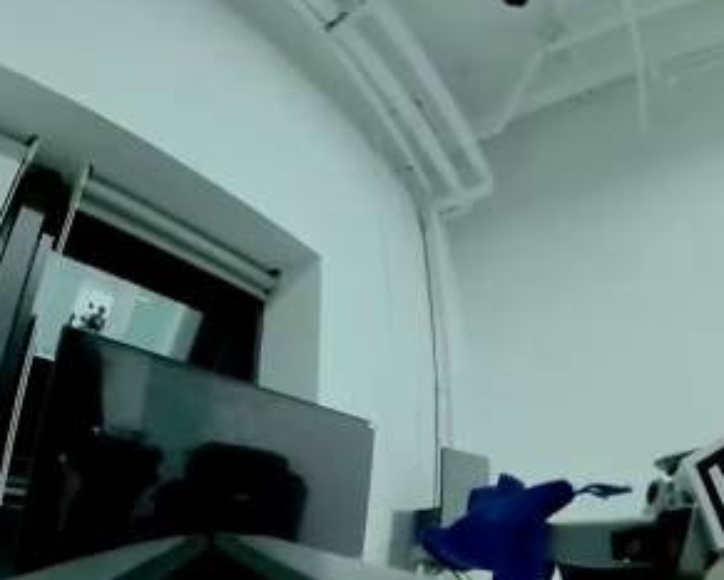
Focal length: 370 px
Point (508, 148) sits 2.70m from the camera.
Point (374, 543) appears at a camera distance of 1.13m.
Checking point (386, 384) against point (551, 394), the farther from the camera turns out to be point (551, 394).
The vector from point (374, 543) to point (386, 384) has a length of 0.57m.
